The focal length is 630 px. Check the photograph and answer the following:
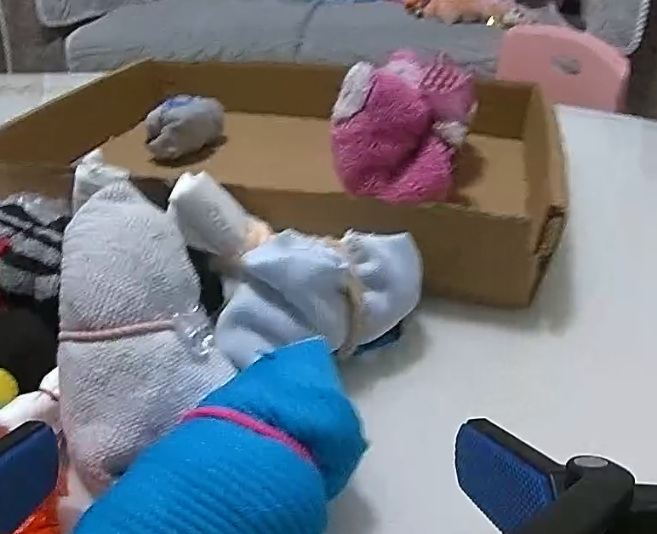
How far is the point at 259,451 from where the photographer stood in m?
0.144

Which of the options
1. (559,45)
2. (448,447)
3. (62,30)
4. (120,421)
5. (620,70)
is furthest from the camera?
(62,30)

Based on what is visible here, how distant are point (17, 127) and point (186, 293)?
25.3cm

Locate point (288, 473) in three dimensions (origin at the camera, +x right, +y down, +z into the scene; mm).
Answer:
(-9, 48, 142)

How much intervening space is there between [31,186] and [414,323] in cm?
20.8

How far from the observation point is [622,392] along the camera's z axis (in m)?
0.220

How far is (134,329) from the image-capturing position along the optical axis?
0.174 m

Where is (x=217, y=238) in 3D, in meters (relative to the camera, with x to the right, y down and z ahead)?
(-0.042, -0.011, 0.238)

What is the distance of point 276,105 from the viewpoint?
1.576ft

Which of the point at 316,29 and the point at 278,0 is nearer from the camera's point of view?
the point at 316,29

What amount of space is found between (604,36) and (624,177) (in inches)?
29.36

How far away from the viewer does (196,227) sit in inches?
9.26

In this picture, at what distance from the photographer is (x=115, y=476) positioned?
16.7 cm

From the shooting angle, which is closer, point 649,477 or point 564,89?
point 649,477

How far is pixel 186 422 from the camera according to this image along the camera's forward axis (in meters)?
0.156

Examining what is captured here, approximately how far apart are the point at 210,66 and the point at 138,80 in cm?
6.1

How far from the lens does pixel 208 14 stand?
4.523ft

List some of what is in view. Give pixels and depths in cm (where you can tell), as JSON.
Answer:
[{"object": "grey sock", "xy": [125, 330], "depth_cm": 17.3}, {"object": "small grey-blue ball", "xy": [185, 126], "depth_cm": 38.7}, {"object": "cardboard box", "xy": [533, 211]}, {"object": "blue sock roll", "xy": [227, 484], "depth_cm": 13.6}]
